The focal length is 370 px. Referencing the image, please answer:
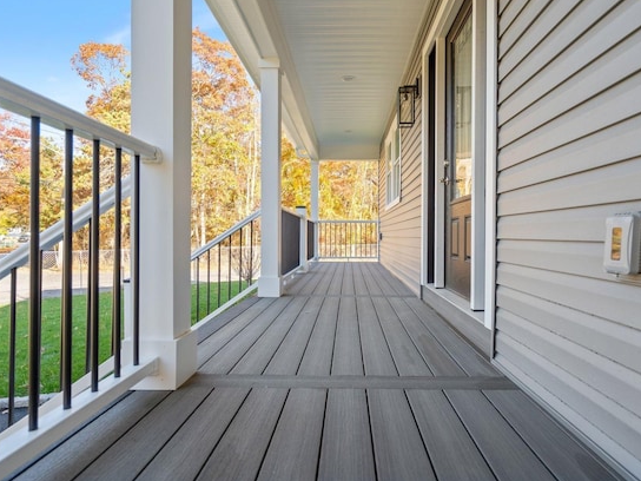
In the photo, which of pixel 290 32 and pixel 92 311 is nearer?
pixel 92 311

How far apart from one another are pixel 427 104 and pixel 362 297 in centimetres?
194

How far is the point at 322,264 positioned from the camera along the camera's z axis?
8.01 m

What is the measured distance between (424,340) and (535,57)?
151 centimetres

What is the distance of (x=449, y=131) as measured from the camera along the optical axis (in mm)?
2923

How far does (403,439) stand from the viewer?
3.67 feet

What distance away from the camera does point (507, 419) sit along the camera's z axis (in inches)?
47.9

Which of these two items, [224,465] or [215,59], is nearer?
[224,465]

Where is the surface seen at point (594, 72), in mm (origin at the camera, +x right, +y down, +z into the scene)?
(796, -487, 1029)

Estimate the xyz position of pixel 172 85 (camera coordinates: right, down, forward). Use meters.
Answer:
(-0.60, -0.63, 1.55)

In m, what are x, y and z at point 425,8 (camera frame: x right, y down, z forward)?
(0.92, -2.02, 3.18)

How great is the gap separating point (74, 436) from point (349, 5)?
135 inches

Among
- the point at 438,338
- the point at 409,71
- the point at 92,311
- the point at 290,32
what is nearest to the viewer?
the point at 92,311

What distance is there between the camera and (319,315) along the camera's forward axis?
114 inches

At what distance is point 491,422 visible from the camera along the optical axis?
120cm

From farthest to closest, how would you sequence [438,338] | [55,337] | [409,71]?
[55,337] → [409,71] → [438,338]

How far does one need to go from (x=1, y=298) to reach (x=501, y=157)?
5594mm

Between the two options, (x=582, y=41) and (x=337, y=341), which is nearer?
(x=582, y=41)

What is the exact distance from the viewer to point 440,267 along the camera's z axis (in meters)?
3.04

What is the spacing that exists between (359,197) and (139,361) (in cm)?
1590

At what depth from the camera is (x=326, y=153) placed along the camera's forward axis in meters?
8.87

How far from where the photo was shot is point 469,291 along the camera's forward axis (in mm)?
2433

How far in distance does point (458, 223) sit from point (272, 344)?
154 centimetres
